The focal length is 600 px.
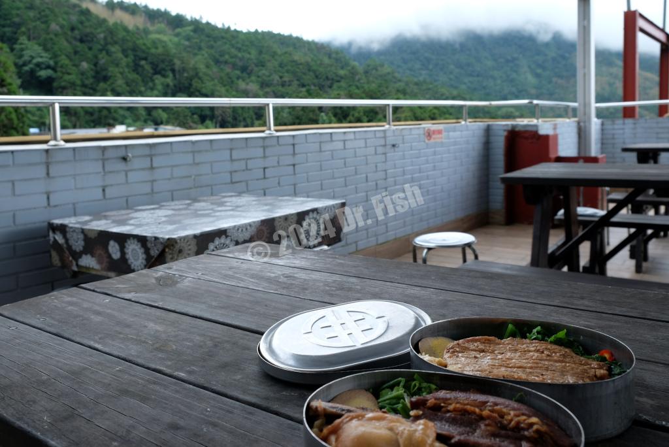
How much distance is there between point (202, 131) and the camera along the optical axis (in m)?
3.50

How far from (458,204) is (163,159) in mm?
3727

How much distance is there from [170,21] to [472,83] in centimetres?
957

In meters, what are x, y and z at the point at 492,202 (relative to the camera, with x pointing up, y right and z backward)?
(0.24, 1.77, -6.65)

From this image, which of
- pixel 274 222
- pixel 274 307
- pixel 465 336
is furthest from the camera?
pixel 274 222

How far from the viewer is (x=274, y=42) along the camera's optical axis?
30.6 ft

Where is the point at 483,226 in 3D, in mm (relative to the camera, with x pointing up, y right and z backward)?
(-32, 1642, -6551)

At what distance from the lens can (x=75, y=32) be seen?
10.6 metres

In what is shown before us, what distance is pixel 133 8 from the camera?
423 inches

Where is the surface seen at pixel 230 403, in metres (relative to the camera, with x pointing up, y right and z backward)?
(-0.20, -0.12, -0.68)

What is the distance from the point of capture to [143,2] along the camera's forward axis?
34.7 feet

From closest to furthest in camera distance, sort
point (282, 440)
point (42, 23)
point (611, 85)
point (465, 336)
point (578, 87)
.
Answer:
point (282, 440), point (465, 336), point (578, 87), point (42, 23), point (611, 85)

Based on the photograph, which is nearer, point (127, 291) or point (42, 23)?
point (127, 291)

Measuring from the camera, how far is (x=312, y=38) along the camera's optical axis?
1027 centimetres

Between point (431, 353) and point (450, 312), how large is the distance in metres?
0.29

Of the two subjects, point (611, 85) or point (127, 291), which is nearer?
point (127, 291)

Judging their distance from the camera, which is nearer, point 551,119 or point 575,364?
point 575,364

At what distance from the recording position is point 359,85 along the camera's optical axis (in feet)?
32.0

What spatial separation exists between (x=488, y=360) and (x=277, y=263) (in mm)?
811

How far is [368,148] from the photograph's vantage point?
4.80 m

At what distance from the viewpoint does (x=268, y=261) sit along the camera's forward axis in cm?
140

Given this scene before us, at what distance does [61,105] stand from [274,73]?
6468 millimetres

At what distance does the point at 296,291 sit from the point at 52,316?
430 mm
